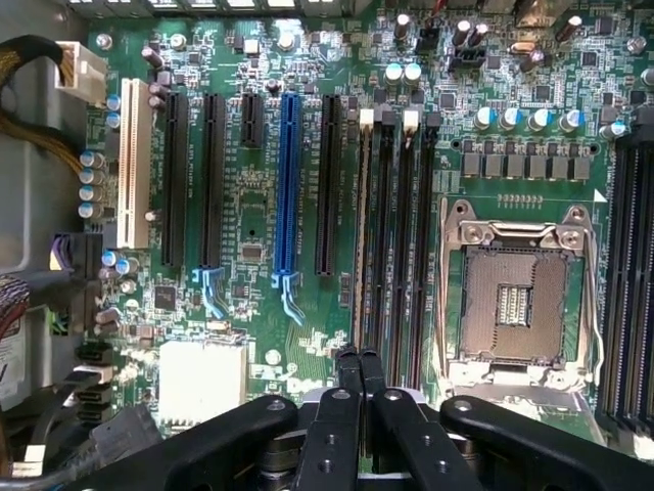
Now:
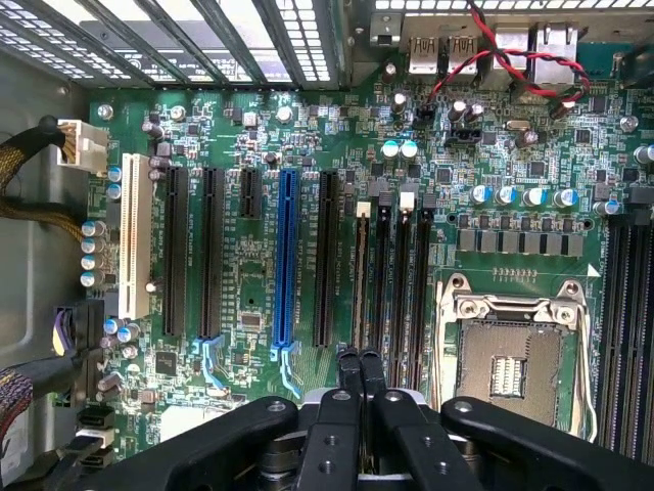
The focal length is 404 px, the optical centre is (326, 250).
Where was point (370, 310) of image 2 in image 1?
[373, 239]
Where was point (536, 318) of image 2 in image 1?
[542, 244]
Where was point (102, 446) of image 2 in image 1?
[100, 381]
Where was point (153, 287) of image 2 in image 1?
[152, 216]
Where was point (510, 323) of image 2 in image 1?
[515, 250]
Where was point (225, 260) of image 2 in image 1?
[226, 190]
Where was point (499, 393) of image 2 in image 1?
[504, 322]
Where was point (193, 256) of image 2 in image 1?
[193, 187]
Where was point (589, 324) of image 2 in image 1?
[595, 251]
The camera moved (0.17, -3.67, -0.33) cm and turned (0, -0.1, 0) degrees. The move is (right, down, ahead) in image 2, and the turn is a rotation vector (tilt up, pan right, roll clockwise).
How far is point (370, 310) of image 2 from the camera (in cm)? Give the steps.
Same point in image 1: (373, 239)
Lens distortion: small
With the camera's turn undone = (373, 239) rotated by (0, 0.1, 0) degrees = (374, 239)
Shift in y = 239 − 310 = -71 px
Pixels from centre = 239 − 250 = -11 px
Depth = (focal length × move down − pixels from centre × move ahead) ÷ shift = (404 × (-3.67) − (-11) × (-0.33)) ÷ (-71) = (-1482.68 − 3.63) ÷ (-71) = -1486.31 ÷ (-71) = 20.9 cm
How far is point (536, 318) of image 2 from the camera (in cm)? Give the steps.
Same point in image 1: (542, 244)
Lens distortion: small
With the camera's turn undone = (542, 244) rotated by (0, 0.1, 0) degrees = (543, 244)
Shift in y = 244 − 318 = -74 px
Pixels from centre = 244 − 250 = -6 px
Depth = (focal length × move down − pixels from centre × move ahead) ÷ shift = (404 × (-3.67) − (-6) × (-0.33)) ÷ (-74) = (-1482.68 − 1.98) ÷ (-74) = -1484.66 ÷ (-74) = 20.1 cm
